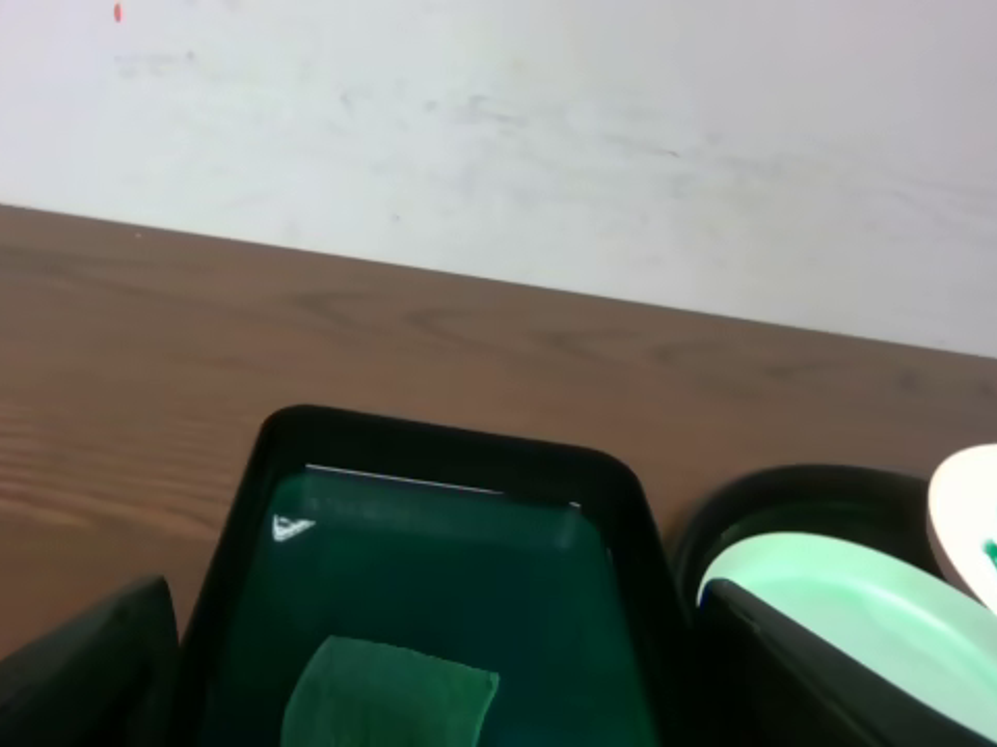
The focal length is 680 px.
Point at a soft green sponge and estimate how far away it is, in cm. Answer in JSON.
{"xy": [381, 696], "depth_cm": 22.5}
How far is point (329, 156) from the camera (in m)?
0.558
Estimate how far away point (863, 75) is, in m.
0.550
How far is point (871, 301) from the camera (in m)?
0.661
